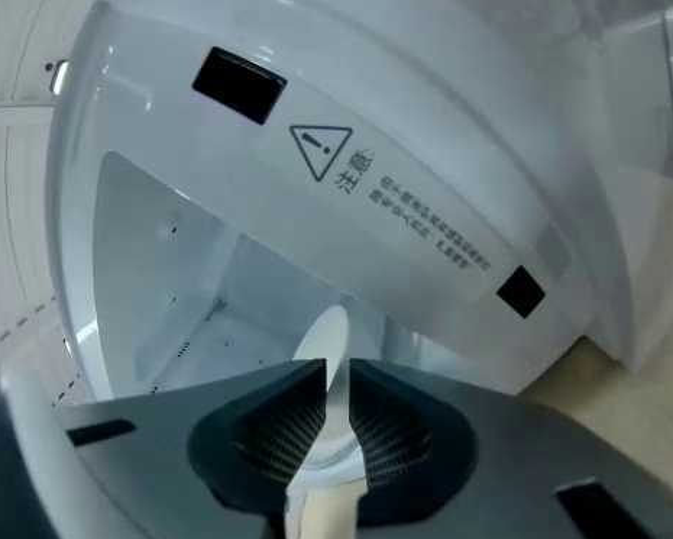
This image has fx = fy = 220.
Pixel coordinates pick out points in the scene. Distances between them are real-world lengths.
1. Measure how far the spot at <199, 319> and the spot at <251, 264> are from each other.
13.3cm
2. Give me the range from the camera to the spot at <251, 264>.
37.4cm
3. How far is the spot at <300, 323> located from the spot at <214, 368>?
16.9cm
4. What distance separates the spot at <184, 351> from the spot at <232, 352>?
8.5cm
5. What's the camera's distance to the spot at <214, 284>?
37.8cm
6. From where this photo was taken, how far away is the spot at <184, 351>?
28.9cm
